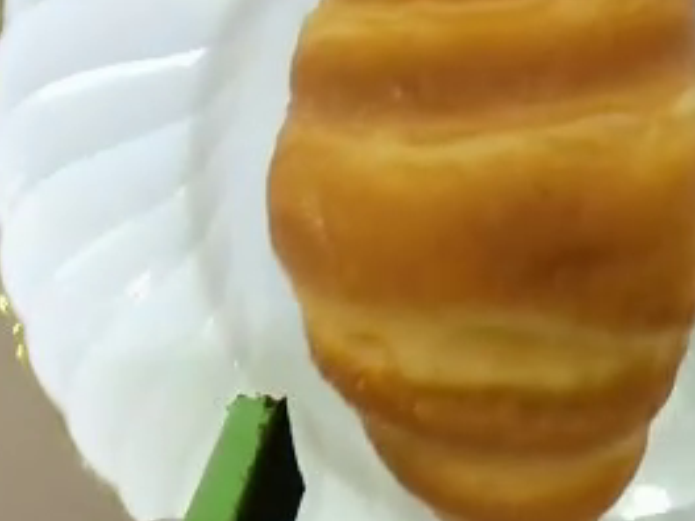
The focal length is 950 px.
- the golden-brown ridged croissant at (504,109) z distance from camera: 4.8 in
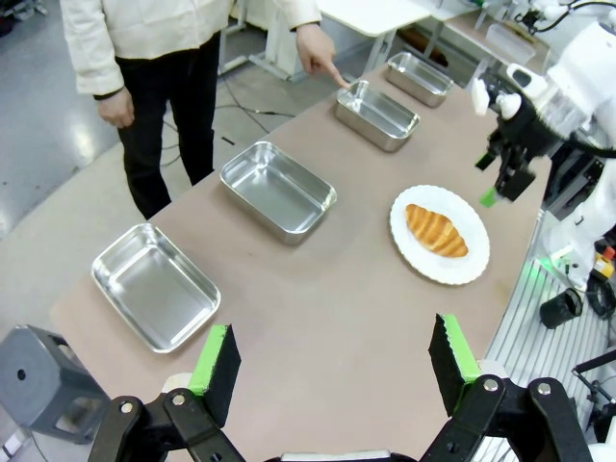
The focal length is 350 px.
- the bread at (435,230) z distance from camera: 24.5 in
